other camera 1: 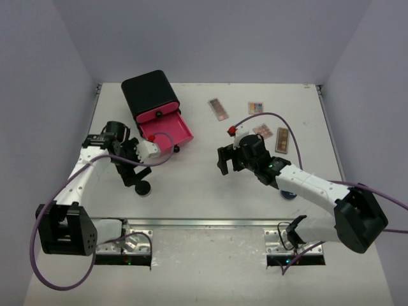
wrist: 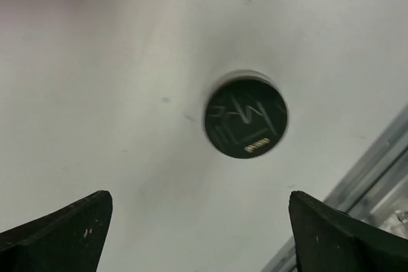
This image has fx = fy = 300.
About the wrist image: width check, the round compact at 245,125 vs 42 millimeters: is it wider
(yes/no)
yes

